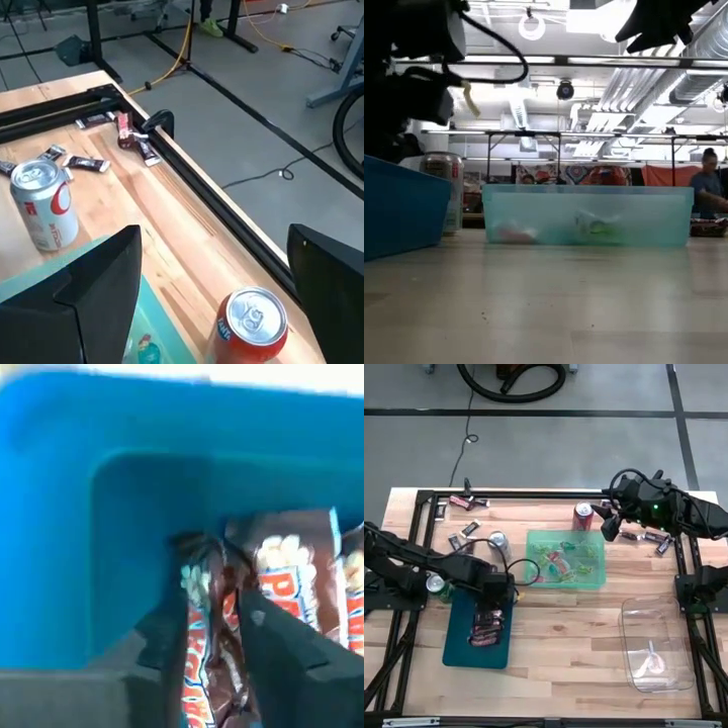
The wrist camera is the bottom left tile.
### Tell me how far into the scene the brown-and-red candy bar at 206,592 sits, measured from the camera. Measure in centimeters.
around 11 centimetres

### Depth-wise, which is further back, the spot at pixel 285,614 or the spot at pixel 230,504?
the spot at pixel 230,504

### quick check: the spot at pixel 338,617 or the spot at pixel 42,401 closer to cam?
the spot at pixel 42,401

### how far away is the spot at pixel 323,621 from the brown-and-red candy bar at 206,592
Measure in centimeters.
around 4 centimetres

